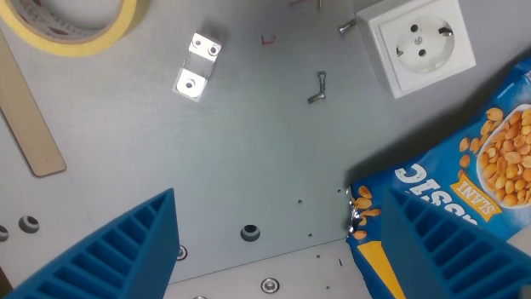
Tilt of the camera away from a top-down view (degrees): 22
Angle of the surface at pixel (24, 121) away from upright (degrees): 89
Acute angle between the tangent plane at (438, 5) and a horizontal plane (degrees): 16
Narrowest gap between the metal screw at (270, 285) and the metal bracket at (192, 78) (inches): 8
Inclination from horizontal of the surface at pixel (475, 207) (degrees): 11
